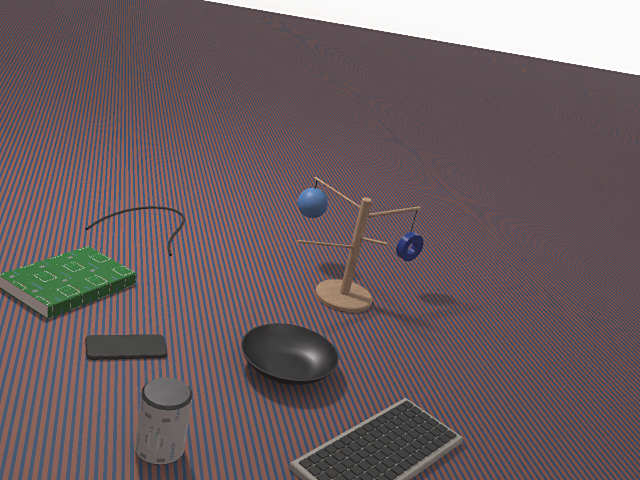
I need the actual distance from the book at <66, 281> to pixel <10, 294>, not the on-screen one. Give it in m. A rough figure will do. About 0.1 m.
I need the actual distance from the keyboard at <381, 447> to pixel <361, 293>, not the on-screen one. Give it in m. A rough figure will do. About 0.5 m.
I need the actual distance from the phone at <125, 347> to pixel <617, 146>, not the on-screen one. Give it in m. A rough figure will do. About 3.1 m.
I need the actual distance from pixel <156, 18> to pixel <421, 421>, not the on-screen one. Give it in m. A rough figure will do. About 3.7 m.
